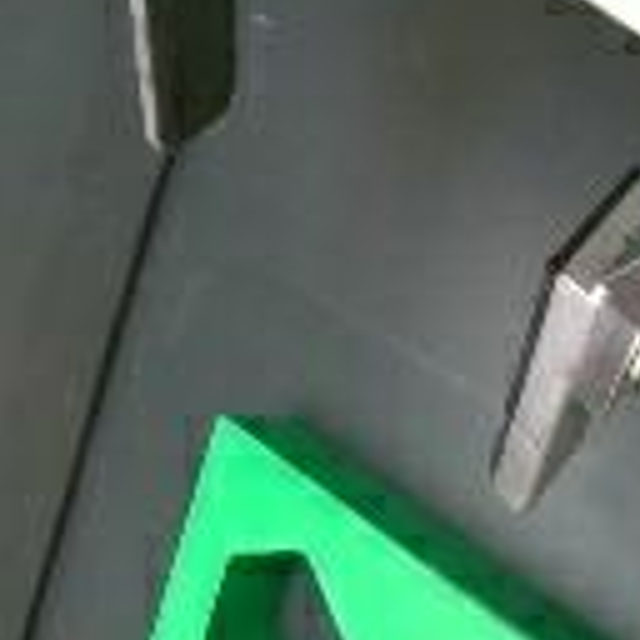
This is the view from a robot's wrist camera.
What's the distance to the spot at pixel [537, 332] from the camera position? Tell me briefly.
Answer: Looks like 118mm.
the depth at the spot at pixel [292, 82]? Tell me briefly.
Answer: Approximately 318mm.
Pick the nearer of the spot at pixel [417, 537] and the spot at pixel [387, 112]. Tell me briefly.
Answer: Closer: the spot at pixel [417, 537]
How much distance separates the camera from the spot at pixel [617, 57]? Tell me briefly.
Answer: Roughly 263mm.
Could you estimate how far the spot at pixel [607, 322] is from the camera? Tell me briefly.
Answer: Close to 108mm.
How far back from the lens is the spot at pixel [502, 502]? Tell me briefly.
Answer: Somewhere near 268mm.
